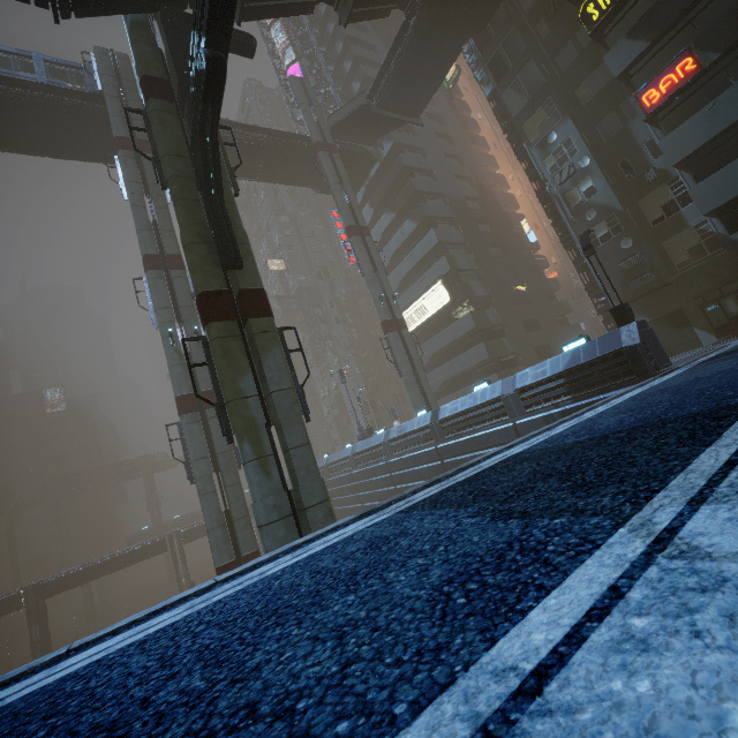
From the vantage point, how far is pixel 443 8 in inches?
958

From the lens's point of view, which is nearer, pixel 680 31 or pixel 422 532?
pixel 422 532

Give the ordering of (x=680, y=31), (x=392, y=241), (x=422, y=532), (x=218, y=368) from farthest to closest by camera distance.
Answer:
(x=392, y=241) → (x=680, y=31) → (x=218, y=368) → (x=422, y=532)

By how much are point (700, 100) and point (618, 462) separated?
24575mm

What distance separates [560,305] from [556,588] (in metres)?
45.9

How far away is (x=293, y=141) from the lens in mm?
34031

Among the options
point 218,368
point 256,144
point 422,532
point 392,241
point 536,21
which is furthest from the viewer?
point 392,241

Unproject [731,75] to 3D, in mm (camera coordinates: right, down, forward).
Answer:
(16539, -13384, 16828)

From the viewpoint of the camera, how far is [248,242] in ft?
42.6

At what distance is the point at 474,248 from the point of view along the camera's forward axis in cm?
3734

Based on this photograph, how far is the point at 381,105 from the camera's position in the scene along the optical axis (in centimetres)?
2972

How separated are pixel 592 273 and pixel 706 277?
5.54m

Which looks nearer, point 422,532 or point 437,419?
point 422,532

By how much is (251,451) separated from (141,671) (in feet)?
28.4

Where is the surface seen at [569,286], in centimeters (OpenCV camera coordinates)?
(2845, -1172, 5247)

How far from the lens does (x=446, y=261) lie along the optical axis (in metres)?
34.5

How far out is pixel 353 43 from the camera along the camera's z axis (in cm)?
4178

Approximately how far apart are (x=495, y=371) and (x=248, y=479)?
27.8m

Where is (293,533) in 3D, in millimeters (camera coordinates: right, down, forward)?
(-2093, 4554, 10227)

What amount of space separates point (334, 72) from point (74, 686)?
53.2m

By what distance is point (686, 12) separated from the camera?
17594 millimetres

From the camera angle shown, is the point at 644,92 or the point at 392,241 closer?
the point at 644,92

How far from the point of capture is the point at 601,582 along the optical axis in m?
1.35
